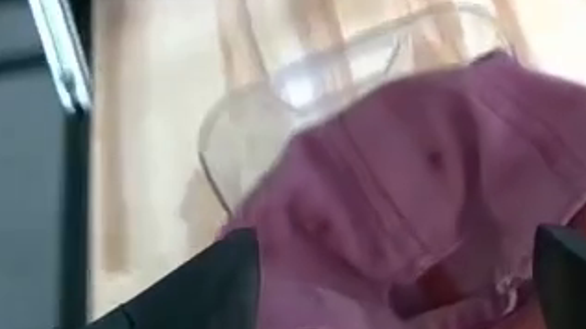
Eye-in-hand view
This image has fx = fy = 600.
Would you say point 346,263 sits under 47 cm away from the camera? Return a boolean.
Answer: True
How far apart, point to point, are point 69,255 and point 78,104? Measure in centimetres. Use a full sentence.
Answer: The segment joining point 69,255 and point 78,104 has a length of 11.5 cm.
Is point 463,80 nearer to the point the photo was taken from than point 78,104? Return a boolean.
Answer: True
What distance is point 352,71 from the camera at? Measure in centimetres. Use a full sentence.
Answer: In this image, the depth of point 352,71 is roughly 43.2 cm.
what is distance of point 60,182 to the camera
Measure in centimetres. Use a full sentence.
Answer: The camera is separated from point 60,182 by 42.7 cm.
